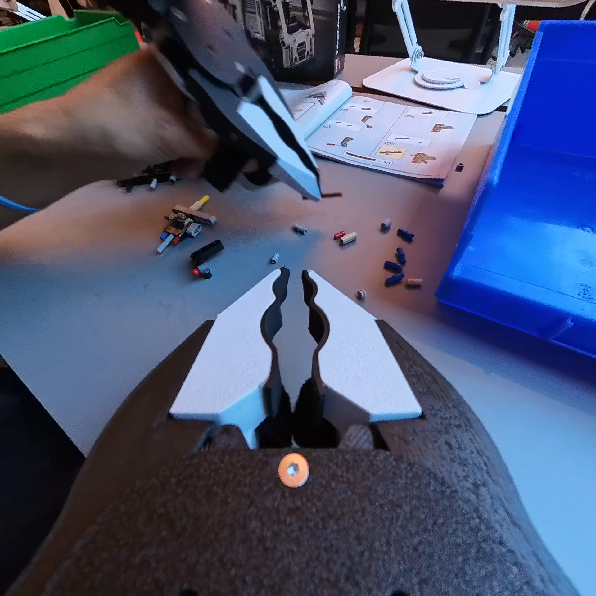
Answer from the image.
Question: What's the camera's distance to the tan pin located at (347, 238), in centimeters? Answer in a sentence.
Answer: Along the camera's viewing axis, the tan pin located at (347, 238) is 23.8cm out.

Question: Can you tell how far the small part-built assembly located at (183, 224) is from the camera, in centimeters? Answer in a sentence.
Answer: The small part-built assembly located at (183, 224) has a depth from the camera of 26.5cm.

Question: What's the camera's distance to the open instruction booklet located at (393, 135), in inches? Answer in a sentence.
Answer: The estimated depth of the open instruction booklet located at (393, 135) from the camera is 13.4in.

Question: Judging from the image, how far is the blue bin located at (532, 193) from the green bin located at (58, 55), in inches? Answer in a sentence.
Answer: The distance separating the blue bin located at (532, 193) and the green bin located at (58, 55) is roughly 28.4in.

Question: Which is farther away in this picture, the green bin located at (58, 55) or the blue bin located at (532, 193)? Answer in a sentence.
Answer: For the green bin located at (58, 55) versus the blue bin located at (532, 193), the deeper object is the green bin.

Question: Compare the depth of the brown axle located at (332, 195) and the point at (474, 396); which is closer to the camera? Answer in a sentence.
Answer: Between the point at (474, 396) and the brown axle located at (332, 195), the nearer to the camera turns out to be the point at (474, 396).

